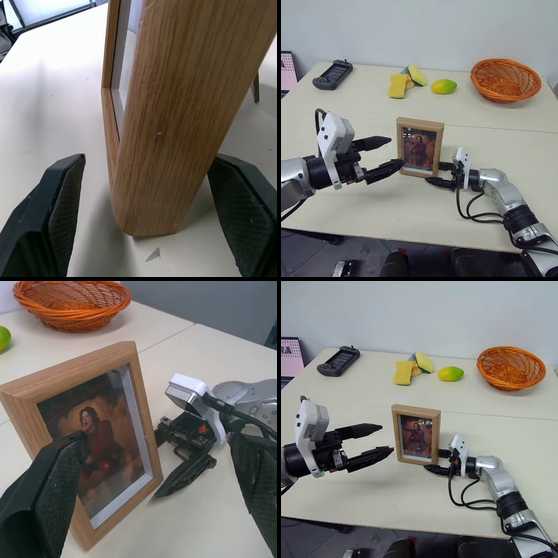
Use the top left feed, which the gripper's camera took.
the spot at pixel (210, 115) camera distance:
6.8 centimeters.
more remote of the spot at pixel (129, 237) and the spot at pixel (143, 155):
The spot at pixel (129, 237).
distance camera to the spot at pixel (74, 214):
8.6 centimeters.
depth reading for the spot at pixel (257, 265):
6.6 centimeters.
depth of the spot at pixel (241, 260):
7.3 centimeters.
